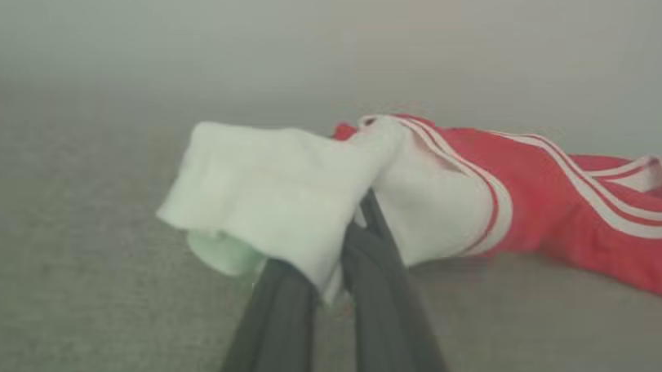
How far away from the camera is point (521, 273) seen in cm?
21.2

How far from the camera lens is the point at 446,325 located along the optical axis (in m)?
0.17

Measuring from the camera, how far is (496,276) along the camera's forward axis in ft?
0.67

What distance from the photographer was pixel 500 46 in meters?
0.32

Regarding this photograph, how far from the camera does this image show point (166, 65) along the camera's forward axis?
1.118ft

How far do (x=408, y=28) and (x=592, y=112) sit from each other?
203 millimetres

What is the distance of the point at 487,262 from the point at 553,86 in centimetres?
21.7

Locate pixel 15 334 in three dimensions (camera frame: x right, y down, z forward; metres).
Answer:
(-0.100, 0.047, 0.133)

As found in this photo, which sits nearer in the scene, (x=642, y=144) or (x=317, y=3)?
(x=317, y=3)

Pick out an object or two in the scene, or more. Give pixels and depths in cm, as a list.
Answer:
- garment (610,225): 21.1 cm

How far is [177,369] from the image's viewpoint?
138 mm

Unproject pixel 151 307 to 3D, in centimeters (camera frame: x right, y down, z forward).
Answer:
(-6.4, 4.3, 15.1)

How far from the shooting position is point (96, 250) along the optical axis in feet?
0.53

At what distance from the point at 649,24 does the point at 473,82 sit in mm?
149

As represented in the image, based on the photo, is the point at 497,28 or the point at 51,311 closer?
the point at 51,311

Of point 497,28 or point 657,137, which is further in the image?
point 657,137

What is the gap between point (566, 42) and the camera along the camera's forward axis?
1.020 ft

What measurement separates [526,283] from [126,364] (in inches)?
7.16
